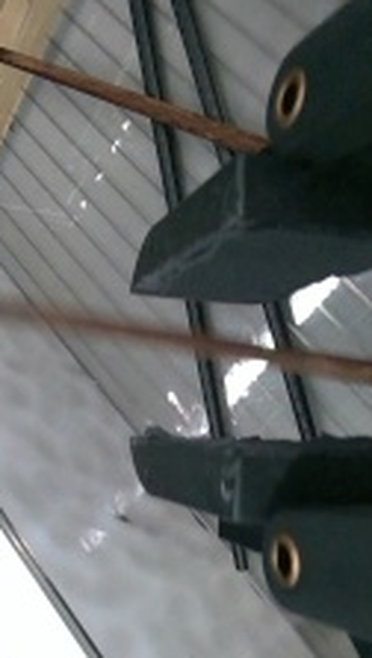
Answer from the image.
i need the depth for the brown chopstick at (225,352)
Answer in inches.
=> 8.2in
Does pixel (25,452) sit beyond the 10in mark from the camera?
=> Nope
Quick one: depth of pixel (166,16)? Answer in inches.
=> 8.6in
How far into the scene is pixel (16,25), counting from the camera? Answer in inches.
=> 9.5in
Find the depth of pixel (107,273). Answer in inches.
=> 9.3in
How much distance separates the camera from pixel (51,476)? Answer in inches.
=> 7.5in
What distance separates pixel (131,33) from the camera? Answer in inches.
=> 8.9in
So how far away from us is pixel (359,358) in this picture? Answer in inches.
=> 7.4in
